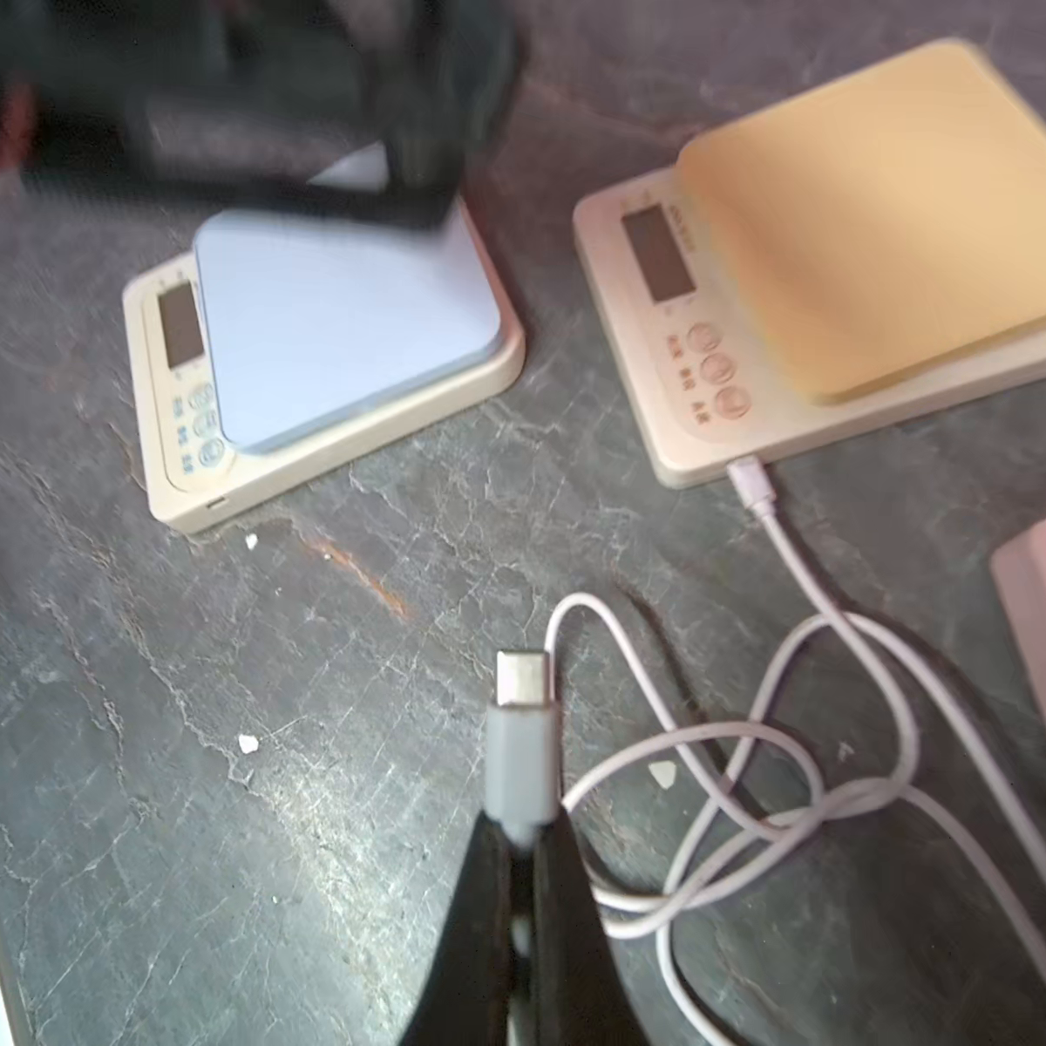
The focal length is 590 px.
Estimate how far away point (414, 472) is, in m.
0.26
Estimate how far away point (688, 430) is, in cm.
22.3
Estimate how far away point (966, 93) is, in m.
0.23
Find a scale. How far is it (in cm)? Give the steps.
Position in the image: (878, 255)
Endpoints: (809, 92), (924, 413)
Size in pixels = √((924 - 809)² + (413 - 92)²) = 341 px
True size ≈ 13.4 cm
Depth = focal length × true size / size in pixels = 590 × 13.4 / 341 = 23.2 cm
